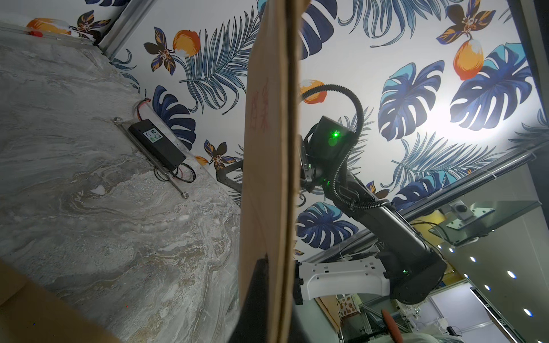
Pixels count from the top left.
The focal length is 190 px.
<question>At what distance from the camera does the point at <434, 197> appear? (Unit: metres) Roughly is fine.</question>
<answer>Maybe 0.67m.</answer>
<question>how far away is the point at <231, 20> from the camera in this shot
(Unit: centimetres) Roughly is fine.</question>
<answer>56cm.</answer>
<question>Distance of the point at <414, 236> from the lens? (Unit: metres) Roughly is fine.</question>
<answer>It's about 0.39m away.</answer>
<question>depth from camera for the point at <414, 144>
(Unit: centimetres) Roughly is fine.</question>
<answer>Estimated at 63cm.</answer>
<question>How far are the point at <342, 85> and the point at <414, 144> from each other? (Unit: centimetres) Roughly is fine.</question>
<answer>Roughly 30cm in a straight line.</answer>
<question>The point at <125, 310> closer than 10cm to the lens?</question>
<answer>no</answer>
